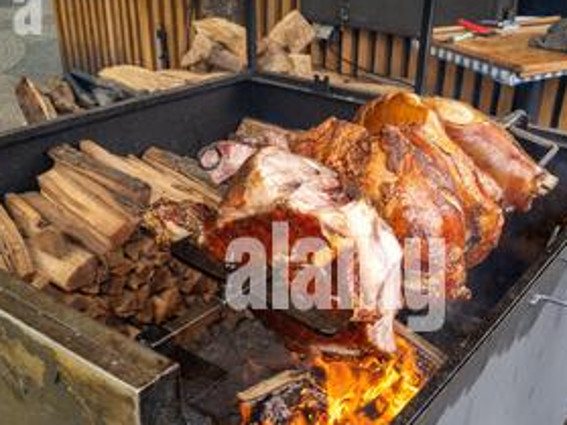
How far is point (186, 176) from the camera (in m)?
2.713
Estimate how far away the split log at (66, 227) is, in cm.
230.9
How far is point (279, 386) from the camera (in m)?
1.766
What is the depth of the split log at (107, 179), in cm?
240.8
